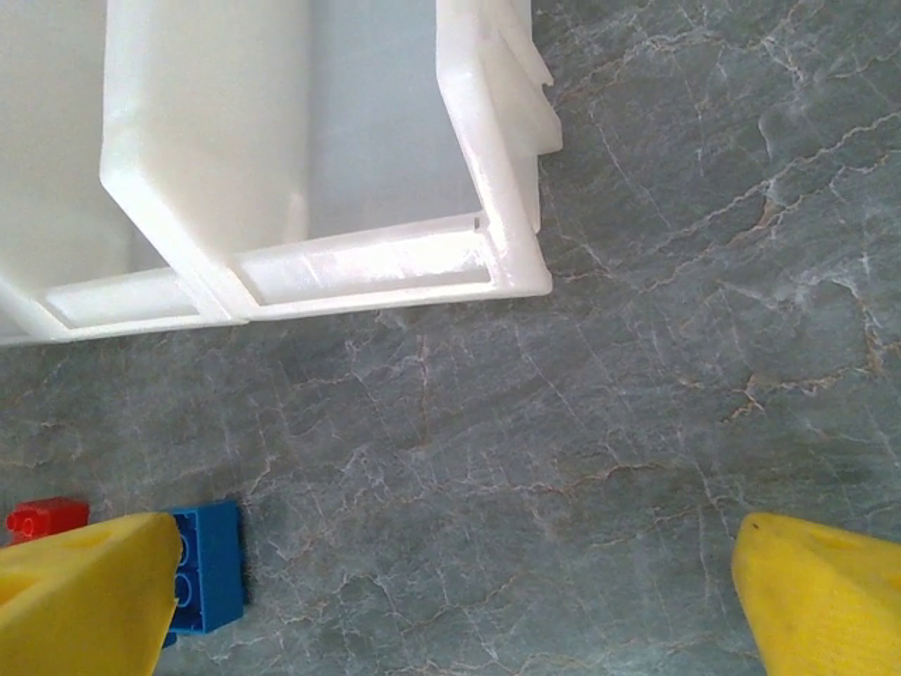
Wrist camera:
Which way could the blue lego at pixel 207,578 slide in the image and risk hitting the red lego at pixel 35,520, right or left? left
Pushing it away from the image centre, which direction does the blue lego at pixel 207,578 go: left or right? left
